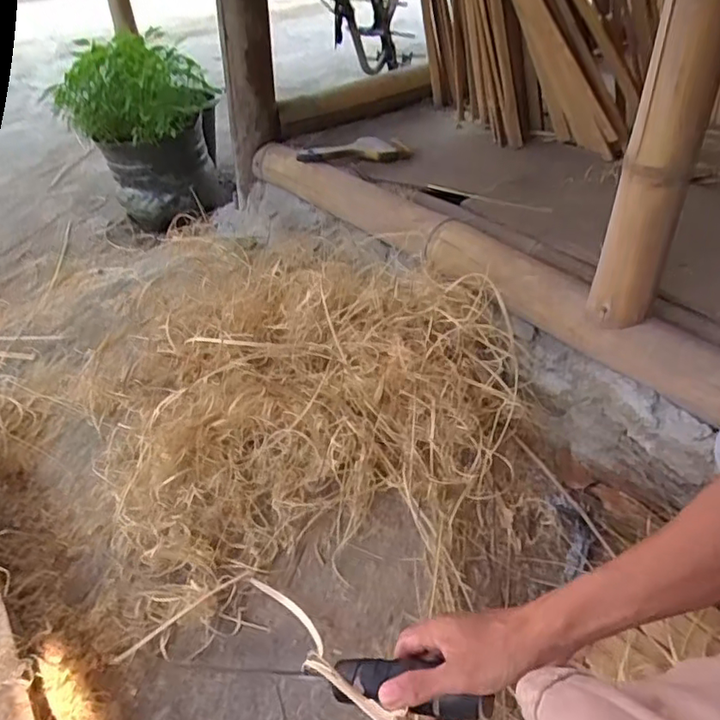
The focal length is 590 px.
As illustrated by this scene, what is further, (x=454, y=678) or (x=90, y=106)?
(x=90, y=106)

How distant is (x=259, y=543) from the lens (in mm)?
677

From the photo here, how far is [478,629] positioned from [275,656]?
244mm

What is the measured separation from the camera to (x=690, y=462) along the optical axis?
67.1 centimetres

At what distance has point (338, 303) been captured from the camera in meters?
0.878

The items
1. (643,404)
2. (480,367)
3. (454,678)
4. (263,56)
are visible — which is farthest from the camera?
(263,56)

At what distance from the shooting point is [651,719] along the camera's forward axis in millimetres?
141

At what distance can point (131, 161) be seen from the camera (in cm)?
121.0

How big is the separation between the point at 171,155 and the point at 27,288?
40.7 centimetres

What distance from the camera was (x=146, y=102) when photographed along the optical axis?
110.7 centimetres

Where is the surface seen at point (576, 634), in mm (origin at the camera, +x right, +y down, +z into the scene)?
(152, 193, 414)

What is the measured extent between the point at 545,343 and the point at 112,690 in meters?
0.637

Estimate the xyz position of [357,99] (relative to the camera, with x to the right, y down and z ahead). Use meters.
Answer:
(-0.005, -0.589, 1.330)

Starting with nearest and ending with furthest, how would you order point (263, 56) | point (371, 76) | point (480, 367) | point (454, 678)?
point (454, 678) → point (480, 367) → point (263, 56) → point (371, 76)

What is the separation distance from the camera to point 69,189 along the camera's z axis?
158.6 centimetres

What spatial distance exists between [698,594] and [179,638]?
0.477 meters

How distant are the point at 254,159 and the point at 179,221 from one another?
10.04 inches

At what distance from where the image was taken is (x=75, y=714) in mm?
555

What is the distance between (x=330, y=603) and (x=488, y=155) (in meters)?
0.883

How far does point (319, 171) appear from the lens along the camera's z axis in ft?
3.372

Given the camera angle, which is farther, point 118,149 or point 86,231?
point 86,231

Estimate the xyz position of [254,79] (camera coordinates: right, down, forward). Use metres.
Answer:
(-0.196, -0.521, 1.095)

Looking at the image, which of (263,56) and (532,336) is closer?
(532,336)
